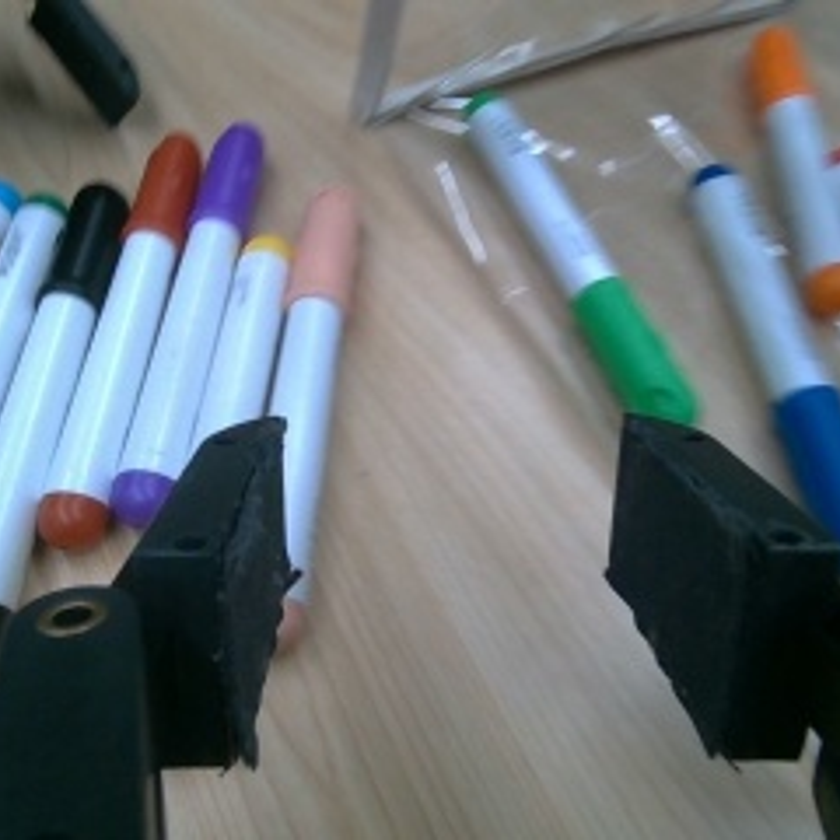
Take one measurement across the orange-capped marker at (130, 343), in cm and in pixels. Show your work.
Physical size ≈ 1.4 cm
Opposite edges: (96, 334), (150, 349)
Apparent size = √((150 − 96)² + (349 − 334)²) = 56 px
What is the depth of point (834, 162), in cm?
24.2
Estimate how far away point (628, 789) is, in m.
0.15
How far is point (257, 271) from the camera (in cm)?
20.2
